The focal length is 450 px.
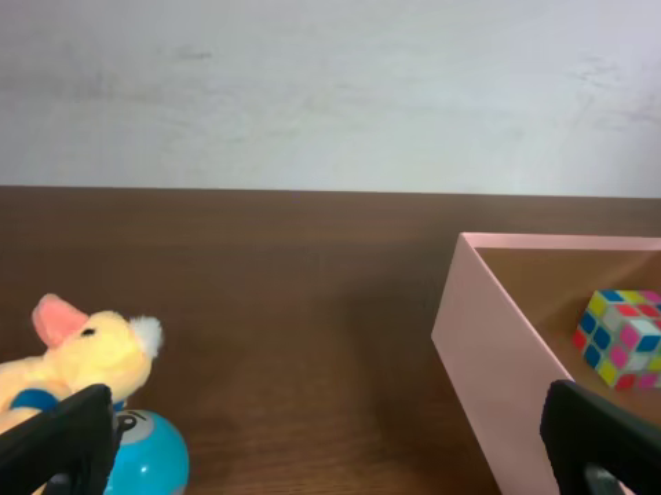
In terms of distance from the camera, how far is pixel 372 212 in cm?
59.7

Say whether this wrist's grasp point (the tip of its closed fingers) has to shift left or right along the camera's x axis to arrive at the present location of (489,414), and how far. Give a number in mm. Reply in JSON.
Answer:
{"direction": "right", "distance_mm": 103}

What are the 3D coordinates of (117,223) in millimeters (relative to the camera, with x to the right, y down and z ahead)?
(-243, -27, 510)

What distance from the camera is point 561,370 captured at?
0.219 m

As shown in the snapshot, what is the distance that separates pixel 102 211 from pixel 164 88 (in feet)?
0.542

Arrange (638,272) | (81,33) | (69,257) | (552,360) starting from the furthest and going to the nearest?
(81,33), (69,257), (638,272), (552,360)

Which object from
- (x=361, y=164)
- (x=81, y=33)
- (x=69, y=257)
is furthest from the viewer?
(x=361, y=164)

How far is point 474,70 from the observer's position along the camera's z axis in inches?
23.37

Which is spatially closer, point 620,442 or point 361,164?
point 620,442

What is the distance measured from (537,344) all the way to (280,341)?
7.89 inches

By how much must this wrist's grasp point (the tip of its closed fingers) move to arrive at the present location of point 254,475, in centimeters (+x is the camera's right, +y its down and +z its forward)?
(-4.5, 10.2, 17.0)

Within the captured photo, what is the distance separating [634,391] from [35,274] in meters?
0.527

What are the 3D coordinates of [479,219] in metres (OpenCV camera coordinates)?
(0.205, -0.039, 0.612)

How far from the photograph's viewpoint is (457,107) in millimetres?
616

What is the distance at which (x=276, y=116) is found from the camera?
1.906 feet

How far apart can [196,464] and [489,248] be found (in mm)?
251

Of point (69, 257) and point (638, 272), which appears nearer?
point (638, 272)

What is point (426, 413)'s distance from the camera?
0.316 metres

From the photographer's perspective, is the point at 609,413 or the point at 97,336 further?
the point at 97,336

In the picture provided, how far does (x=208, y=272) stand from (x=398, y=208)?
289 mm

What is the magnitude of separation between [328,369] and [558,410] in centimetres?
26.7

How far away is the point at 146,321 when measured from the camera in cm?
26.0

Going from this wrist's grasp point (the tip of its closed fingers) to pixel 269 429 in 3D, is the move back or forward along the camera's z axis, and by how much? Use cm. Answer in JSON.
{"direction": "forward", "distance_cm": 19.8}

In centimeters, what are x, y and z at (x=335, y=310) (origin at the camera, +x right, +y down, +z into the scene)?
(0.4, 5.7, 40.9)

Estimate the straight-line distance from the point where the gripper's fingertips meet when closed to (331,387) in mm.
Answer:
245

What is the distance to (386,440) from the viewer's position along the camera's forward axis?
0.294 m

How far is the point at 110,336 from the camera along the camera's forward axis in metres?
0.243
